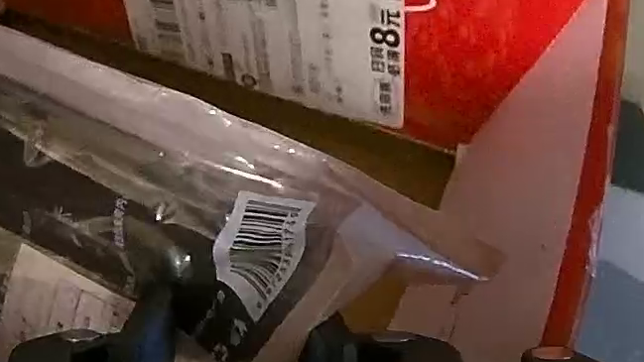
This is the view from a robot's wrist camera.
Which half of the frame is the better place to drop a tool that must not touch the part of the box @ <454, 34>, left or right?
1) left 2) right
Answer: 1
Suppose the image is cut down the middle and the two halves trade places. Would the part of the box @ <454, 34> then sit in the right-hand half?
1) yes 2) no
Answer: 2
